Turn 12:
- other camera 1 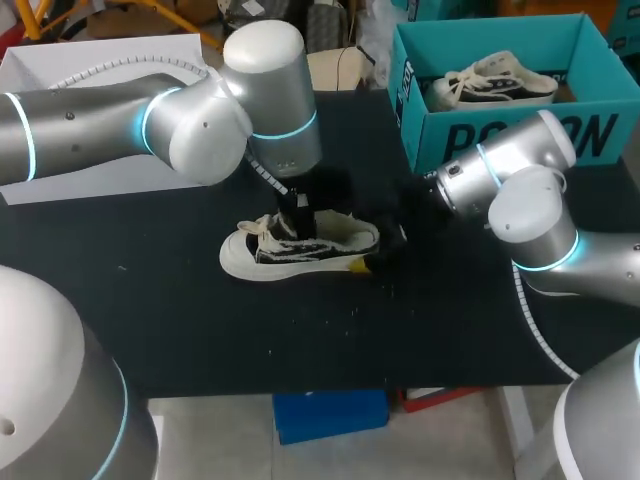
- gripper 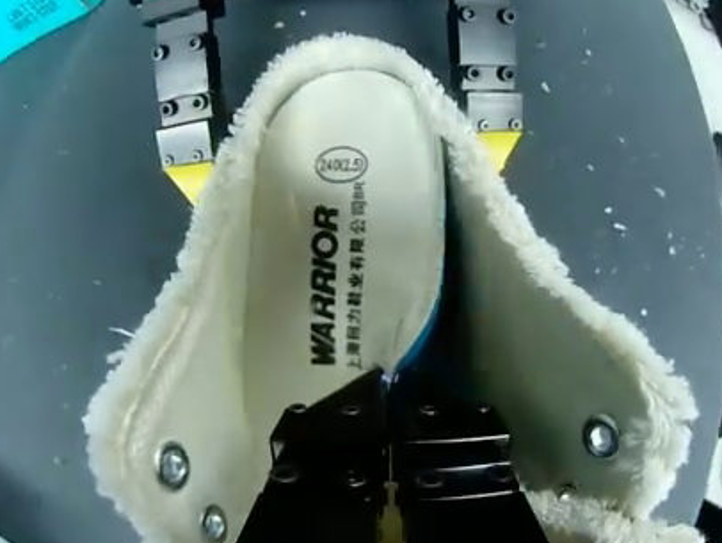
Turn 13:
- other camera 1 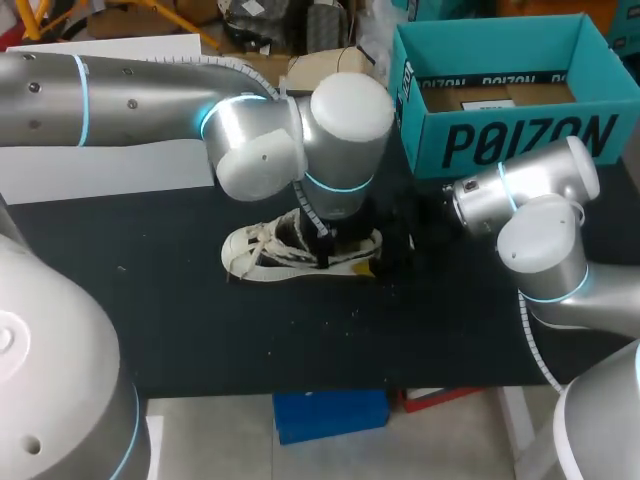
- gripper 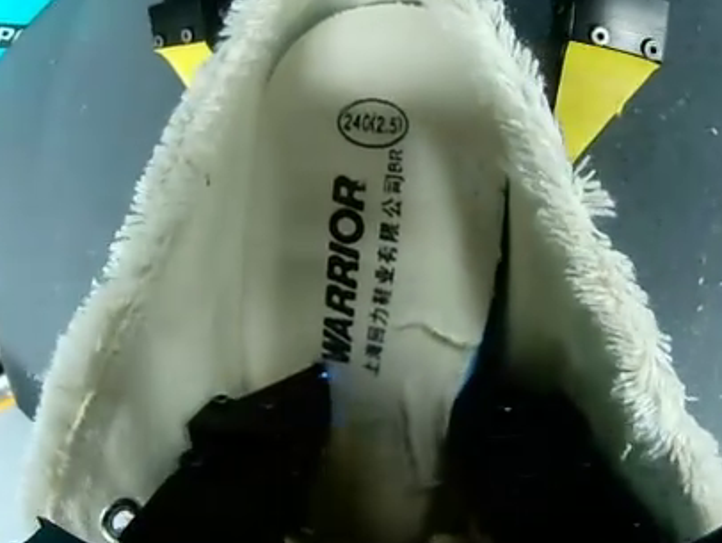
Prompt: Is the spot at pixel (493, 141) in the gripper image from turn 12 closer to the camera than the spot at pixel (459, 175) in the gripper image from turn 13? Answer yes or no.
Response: no

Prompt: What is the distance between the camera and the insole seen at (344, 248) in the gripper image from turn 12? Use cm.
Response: 10 cm

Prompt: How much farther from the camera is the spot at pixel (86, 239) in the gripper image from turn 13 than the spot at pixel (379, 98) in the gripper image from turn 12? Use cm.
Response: 6 cm

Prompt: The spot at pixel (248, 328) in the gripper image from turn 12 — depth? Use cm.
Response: 10 cm

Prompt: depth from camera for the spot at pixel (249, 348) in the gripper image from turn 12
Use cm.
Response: 10 cm

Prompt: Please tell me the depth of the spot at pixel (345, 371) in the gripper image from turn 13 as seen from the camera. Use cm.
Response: 10 cm

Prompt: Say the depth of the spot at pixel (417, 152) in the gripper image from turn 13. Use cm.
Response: 9 cm

